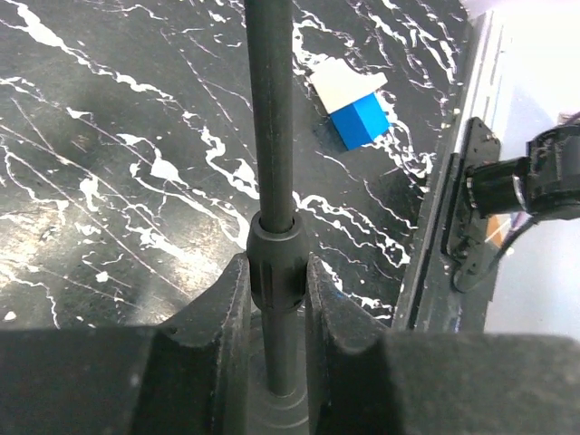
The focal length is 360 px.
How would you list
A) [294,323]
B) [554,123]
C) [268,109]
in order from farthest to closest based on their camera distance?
1. [554,123]
2. [294,323]
3. [268,109]

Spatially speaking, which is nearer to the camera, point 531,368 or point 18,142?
point 531,368

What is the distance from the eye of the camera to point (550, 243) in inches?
21.87

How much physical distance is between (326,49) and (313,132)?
8.9 centimetres

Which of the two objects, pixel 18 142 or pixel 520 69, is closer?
pixel 18 142

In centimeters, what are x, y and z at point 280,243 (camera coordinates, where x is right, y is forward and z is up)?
(-0.1, 12.3, -0.8)

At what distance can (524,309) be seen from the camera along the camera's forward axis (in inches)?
19.28

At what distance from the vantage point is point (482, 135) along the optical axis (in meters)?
0.47

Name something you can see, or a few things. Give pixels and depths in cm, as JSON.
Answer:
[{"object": "stand pole", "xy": [270, 109], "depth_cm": 9.6}]

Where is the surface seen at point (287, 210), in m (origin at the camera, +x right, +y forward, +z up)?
(0.001, 0.120, 0.003)

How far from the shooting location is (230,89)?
0.28 m

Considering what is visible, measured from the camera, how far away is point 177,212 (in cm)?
24.7

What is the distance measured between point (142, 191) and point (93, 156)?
3.6 cm

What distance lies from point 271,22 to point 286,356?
0.14 meters

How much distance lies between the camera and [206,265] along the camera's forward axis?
254 millimetres

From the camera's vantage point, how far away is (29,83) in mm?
208

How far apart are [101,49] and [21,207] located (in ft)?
0.37

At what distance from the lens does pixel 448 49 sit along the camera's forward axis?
1.494 feet
